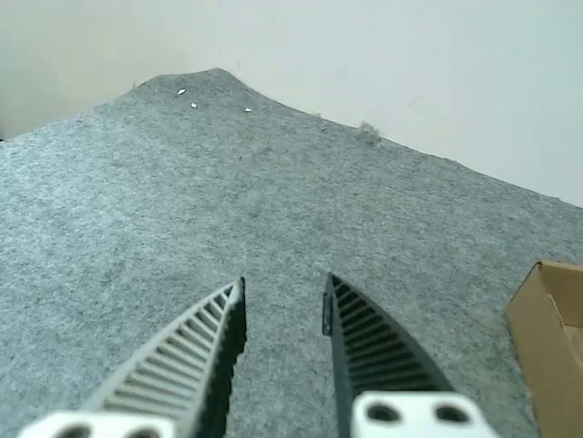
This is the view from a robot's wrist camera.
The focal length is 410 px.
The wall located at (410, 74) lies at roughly 0.440 m from the camera.
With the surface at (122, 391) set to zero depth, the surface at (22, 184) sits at 0.271 m.
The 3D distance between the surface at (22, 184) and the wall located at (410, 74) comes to 0.388 m.
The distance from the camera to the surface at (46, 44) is 0.715 m.
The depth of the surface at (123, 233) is 0.318 m.
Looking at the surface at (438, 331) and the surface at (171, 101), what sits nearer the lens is the surface at (438, 331).
